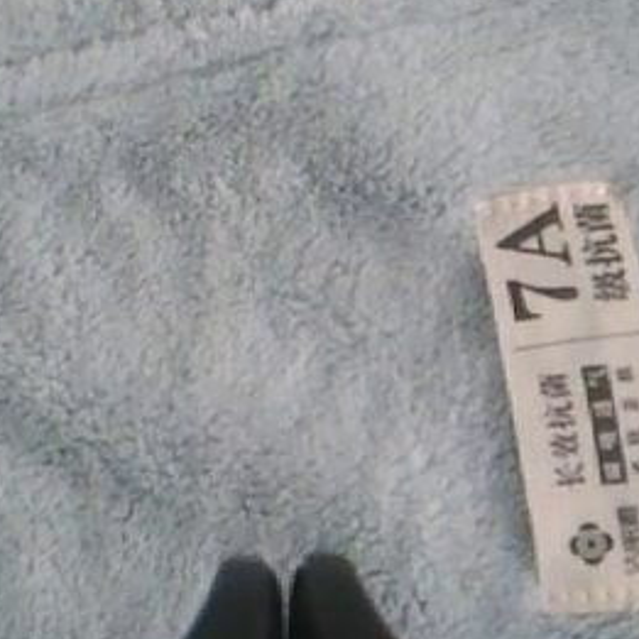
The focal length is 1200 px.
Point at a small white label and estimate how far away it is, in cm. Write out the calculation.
Location: (581, 363)
Endpoints: (549, 186), (623, 608)
Span in pixels = √((623 - 549)² + (608 - 186)²) = 428 px
Real span ≈ 5.9 cm
Distance = focal length · real span / span in pixels = 1200 · 5.9 / 428 = 16.5 cm
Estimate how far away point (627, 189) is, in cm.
16.9
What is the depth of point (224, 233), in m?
0.179
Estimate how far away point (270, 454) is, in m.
0.174
